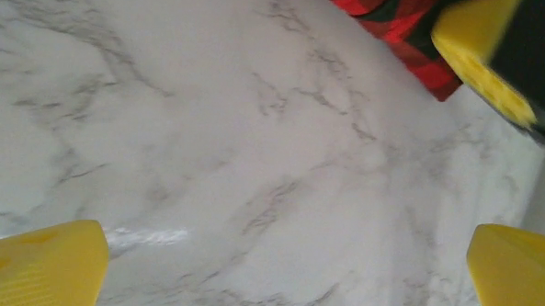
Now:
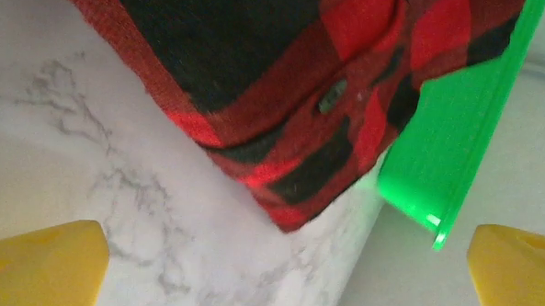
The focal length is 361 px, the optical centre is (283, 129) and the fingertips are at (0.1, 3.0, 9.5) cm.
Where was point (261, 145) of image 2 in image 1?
[389, 6]
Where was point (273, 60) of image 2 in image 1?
out of view
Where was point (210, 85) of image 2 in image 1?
out of view
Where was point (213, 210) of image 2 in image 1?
[378, 81]
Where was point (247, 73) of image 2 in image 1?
out of view
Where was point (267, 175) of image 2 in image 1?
[401, 29]
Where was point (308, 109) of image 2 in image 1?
out of view
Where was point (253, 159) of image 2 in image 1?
[387, 17]
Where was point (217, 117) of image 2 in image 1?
out of view
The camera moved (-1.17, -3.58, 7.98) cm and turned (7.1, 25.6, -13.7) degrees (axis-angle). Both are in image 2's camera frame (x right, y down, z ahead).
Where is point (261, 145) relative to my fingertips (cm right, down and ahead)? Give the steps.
In image 1: (389, 6)
Lens distortion: small
Without the rotation = (389, 6) rotated by (-7.1, -25.6, 13.7) degrees = (244, 66)
Disparity in y = 66 − 145 = -79 px
Pixels from centre = 66 − 129 = -63 px
Depth = (focal length × move down − pixels from centre × move ahead) ÷ disparity = (361 × (-3.58) − (-63) × 7.98) ÷ (-79) = (-1292.38 − (-502.74)) ÷ (-79) = -789.64 ÷ (-79) = 10.0 cm
Right of the camera = (x − centre x) × depth ÷ focal length = (261 − 283) × 10.0 ÷ 361 = -0.6 cm
Down from the camera = (y − centre y) × depth ÷ focal length = (145 − 129) × 10.0 ÷ 361 = 0.4 cm
From the fingertips = (right, down, depth) − fingertips = (-0.6, 0.4, 10.0) − (0.1, 3.0, 9.5) = (-0.7, -2.6, 0.5) cm
Between the fingers? no
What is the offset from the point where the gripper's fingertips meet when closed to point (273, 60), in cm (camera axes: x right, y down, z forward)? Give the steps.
In image 1: out of view, so can't triangulate
Depth ≈ 8.5 cm
Right of the camera = (x − centre x) × depth ÷ focal length = (273 − 283) × 8.5 ÷ 361 = -0.2 cm
Down from the camera = (y − centre y) × depth ÷ focal length = (60 − 129) × 8.5 ÷ 361 = -1.6 cm
From the fingertips = (right, down, depth) − fingertips = (-0.2, -1.6, 8.5) − (0.1, 3.0, 9.5) = (-0.3, -4.6, -1.0) cm
Between the fingers? no
